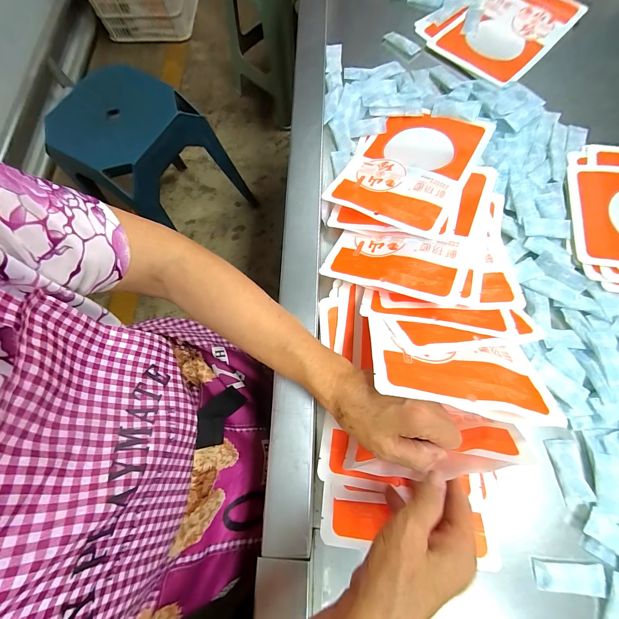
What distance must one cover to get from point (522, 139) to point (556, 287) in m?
0.238

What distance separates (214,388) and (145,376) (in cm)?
14.6

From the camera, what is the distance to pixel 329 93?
493mm

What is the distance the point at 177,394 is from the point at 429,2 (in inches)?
31.15

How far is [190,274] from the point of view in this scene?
0.911 ft

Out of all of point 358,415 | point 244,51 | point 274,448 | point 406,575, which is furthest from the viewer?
point 244,51

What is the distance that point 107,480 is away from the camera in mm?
191

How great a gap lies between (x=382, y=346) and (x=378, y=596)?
183 millimetres

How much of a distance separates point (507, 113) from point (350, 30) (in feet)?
1.587

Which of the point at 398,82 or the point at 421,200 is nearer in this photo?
the point at 421,200

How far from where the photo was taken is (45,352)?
184 mm

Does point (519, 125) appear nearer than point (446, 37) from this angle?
Yes

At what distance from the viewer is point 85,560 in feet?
0.576

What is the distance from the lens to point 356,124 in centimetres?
46.5

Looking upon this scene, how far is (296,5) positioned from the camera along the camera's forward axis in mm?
923

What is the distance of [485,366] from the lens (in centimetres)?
27.4

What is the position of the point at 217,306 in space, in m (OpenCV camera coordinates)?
(-0.090, -0.003, 0.281)

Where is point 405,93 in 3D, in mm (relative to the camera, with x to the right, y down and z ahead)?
(157, -353, 469)

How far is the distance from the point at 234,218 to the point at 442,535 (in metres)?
1.197

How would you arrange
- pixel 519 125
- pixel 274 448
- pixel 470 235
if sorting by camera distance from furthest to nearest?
1. pixel 519 125
2. pixel 470 235
3. pixel 274 448

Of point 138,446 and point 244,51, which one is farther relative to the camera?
point 244,51

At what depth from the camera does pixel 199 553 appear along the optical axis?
1.043 feet

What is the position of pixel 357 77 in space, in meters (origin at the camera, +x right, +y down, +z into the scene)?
(0.083, -0.399, 0.493)
